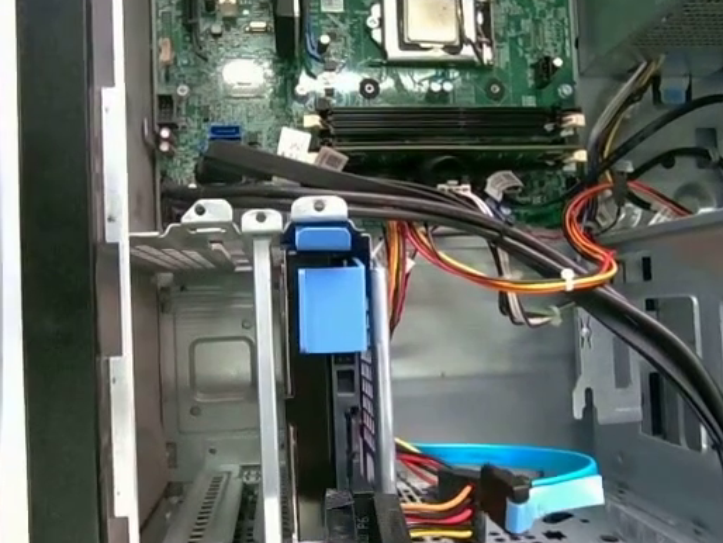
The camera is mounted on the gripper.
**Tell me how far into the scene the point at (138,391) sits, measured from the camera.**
That's 9.9 in.

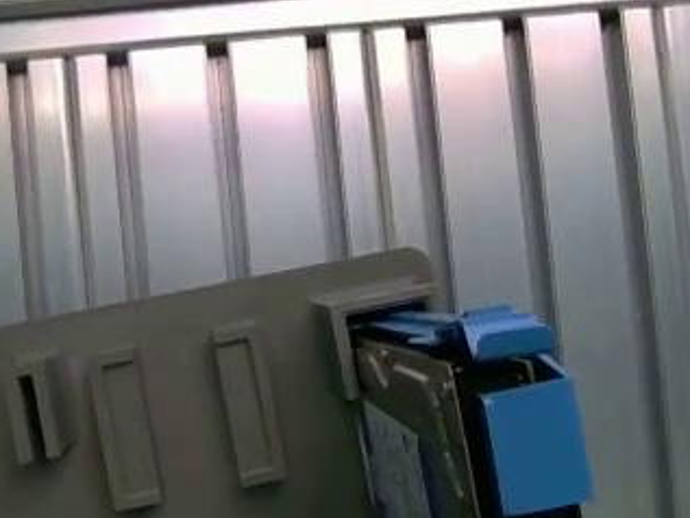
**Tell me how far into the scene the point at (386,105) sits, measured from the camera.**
That's 13.6 in.

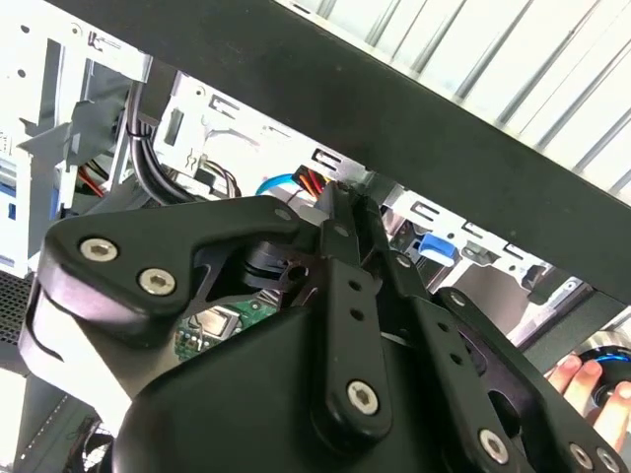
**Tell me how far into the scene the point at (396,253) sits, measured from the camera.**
That's 5.1 in.

